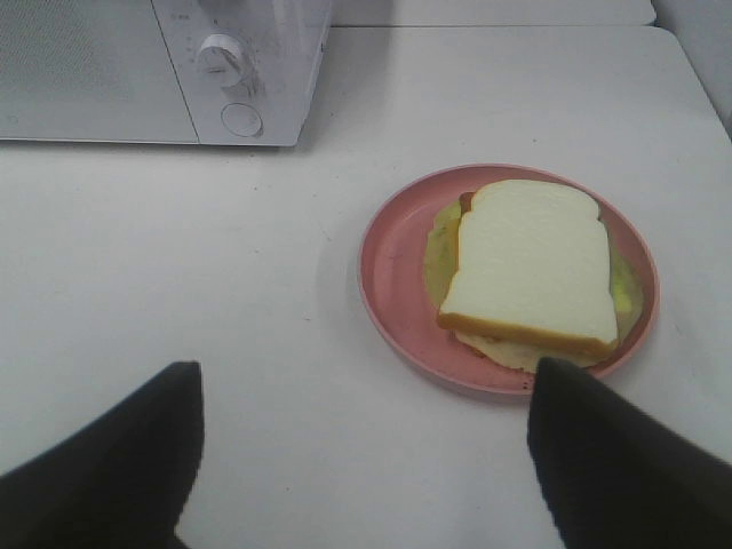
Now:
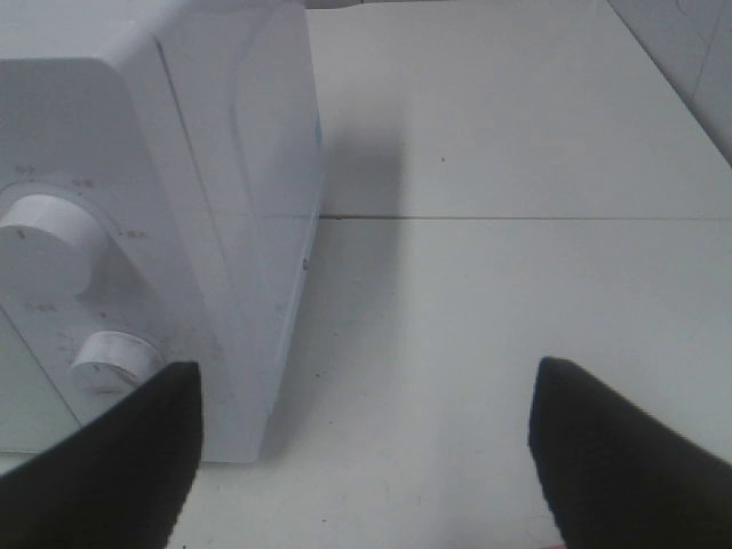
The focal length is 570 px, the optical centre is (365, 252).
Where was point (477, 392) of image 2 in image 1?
[436, 123]
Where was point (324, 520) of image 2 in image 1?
[337, 178]
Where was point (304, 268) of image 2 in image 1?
[321, 51]
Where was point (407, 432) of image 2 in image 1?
[389, 141]
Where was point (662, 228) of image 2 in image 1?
[583, 33]
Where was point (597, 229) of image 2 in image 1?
[536, 33]
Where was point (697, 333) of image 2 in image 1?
[588, 93]
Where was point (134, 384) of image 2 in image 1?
[233, 64]
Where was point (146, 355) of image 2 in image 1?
[239, 49]
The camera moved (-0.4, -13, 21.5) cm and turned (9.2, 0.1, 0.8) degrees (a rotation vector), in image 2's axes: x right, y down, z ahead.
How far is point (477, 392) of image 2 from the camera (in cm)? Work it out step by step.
Match in image 1: (436, 123)
Lens distortion: small
Without the rotation = (436, 123) rotated by (-9.2, -0.1, -0.8) degrees = (432, 216)
Parallax in y = 216 − 392 = -176 px
Pixels from centre = 216 − 252 = -36 px
Depth = (focal length × move down − pixels from centre × move ahead) ÷ parallax = (570 × (-13) − (-36) × 21.5) ÷ (-176) = (-7410 − (-774)) ÷ (-176) = -6636 ÷ (-176) = 37.7 cm
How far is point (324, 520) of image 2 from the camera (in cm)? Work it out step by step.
Match in image 1: (337, 178)
Lens distortion: small
Without the rotation = (337, 178) rotated by (-9.2, -0.1, -0.8) degrees = (336, 270)
Parallax in y = 270 − 520 = -250 px
Pixels from centre = 270 − 252 = 18 px
Depth = (focal length × move down − pixels from centre × move ahead) ÷ parallax = (570 × (-13) − 18 × 21.5) ÷ (-250) = (-7410 − 387) ÷ (-250) = -7797 ÷ (-250) = 31.2 cm
